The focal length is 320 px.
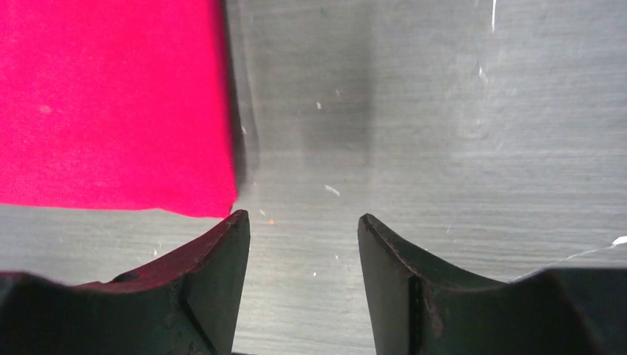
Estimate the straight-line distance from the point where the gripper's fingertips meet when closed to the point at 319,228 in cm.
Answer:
5.7

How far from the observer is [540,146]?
156 millimetres

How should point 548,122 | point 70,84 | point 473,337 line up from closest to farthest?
1. point 473,337
2. point 548,122
3. point 70,84

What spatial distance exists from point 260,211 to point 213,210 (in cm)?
3.2

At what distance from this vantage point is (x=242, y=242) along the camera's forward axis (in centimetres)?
13.4

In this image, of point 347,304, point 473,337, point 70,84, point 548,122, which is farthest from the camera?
point 347,304

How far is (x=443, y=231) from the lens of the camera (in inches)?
7.48

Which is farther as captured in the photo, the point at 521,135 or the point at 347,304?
the point at 347,304

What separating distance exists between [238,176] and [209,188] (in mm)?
20

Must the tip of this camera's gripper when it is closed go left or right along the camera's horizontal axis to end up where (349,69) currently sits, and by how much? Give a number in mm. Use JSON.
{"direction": "right", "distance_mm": 22}

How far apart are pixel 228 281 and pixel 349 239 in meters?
0.108

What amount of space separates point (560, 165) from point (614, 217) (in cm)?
4.5

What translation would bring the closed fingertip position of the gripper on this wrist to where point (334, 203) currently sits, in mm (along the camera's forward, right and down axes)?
(44, 18, -5)

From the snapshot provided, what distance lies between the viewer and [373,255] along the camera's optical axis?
0.370ft

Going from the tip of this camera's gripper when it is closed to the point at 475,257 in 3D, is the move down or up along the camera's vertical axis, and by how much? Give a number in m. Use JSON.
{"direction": "down", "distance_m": 0.029}

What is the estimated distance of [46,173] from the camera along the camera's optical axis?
21.3cm

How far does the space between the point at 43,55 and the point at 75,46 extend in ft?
0.071

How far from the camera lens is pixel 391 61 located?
149 millimetres

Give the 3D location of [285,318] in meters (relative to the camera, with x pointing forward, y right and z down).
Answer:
(0.255, -0.020, 0.109)

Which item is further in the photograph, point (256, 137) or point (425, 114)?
point (256, 137)

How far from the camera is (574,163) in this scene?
6.21 inches

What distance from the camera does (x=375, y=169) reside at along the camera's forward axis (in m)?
0.178

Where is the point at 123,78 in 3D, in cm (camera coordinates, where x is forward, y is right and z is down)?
(17.1, -10.1, -5.6)

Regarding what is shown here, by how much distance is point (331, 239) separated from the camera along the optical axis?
20.7cm

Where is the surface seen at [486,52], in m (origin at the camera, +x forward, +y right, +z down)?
(0.140, 0.079, -0.057)

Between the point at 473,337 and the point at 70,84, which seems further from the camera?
the point at 70,84

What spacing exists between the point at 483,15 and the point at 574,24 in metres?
0.036
